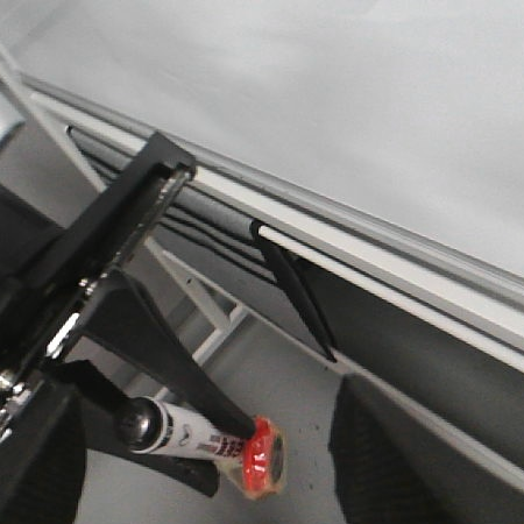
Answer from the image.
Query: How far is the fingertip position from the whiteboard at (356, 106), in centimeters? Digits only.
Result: 20.9
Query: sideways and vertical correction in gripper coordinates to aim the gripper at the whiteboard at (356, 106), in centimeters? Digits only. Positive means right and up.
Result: 7.4, 4.6
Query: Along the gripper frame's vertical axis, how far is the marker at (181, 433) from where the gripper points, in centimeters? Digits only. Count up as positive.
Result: -3.7
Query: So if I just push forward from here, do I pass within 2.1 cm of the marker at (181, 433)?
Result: no
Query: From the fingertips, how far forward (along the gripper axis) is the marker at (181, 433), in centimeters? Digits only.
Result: 4.5
